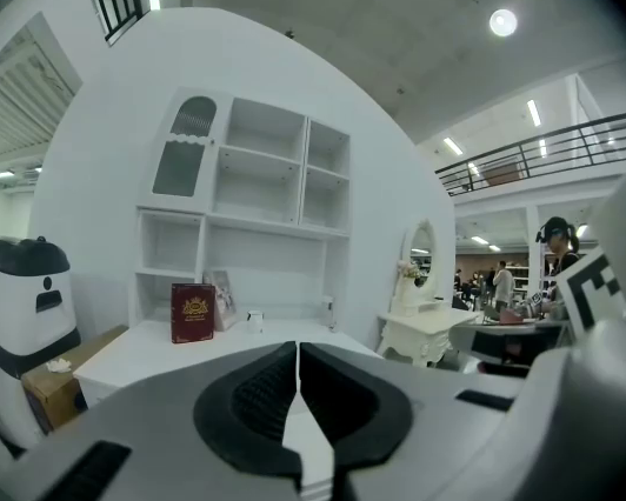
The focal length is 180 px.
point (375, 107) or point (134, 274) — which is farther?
point (375, 107)

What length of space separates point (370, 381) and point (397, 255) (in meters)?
1.57

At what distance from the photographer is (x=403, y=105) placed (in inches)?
164.01

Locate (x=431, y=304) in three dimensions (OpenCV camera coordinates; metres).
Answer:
(1.105, 0.488, 1.474)

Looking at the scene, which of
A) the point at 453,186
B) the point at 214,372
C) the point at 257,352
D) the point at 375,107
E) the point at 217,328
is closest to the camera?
the point at 214,372

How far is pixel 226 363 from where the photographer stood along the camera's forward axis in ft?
0.24

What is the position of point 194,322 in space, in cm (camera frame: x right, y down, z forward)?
(-44.7, 27.8, 56.3)

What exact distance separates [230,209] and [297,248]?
0.45 m

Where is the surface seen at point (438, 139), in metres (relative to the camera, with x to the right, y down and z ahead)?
(4.230, -3.688, 4.800)

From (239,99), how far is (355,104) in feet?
3.74

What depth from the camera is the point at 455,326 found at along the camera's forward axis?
1118 millimetres

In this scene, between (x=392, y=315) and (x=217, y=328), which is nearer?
(x=217, y=328)

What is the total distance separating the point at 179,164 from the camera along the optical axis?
58.7cm

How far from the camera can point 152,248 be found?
0.66 metres

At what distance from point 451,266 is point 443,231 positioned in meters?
0.47

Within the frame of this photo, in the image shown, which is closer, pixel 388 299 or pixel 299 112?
pixel 299 112

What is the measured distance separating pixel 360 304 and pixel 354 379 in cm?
130.8

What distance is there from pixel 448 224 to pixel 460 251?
4431 millimetres

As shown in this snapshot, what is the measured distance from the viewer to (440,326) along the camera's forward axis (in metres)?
1.05

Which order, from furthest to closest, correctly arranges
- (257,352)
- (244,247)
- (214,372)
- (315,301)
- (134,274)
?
(315,301)
(244,247)
(134,274)
(257,352)
(214,372)

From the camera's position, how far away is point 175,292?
52.0 cm

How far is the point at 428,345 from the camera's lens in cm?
95.7

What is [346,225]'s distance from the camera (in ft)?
3.12
